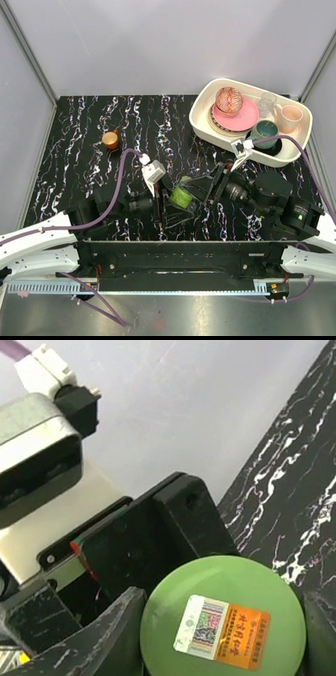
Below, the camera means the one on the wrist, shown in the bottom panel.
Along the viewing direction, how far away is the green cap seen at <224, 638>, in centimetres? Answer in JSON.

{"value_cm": 12}

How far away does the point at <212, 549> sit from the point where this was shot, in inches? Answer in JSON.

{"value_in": 8}

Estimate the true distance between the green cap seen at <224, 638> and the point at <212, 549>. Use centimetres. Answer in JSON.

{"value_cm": 8}

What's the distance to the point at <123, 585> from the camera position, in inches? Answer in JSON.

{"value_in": 8}

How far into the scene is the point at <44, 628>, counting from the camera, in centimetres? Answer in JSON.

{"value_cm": 17}

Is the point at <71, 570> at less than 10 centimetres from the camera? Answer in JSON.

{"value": false}

